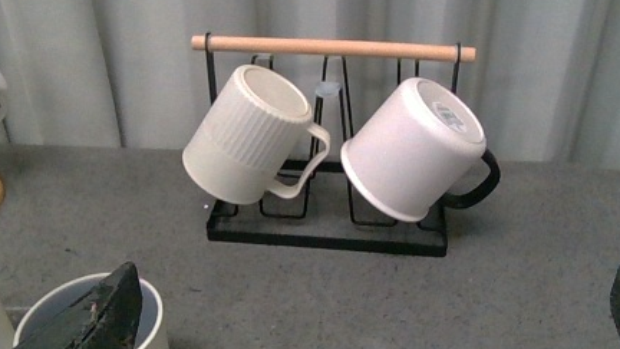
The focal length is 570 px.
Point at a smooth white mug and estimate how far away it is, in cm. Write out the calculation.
Pixel: (246, 138)
Edges: (221, 198), (296, 89)
Apparent size = √((296 - 221)² + (198 - 89)²) = 132 px
Physical size ≈ 11.3 cm
Depth = focal length · physical size / apparent size = 570 · 11.3 / 132 = 48.8 cm
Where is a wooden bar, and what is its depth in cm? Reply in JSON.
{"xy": [220, 42], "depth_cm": 51.5}
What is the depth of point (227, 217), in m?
0.56
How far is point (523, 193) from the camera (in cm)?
62.0
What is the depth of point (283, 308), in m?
0.47
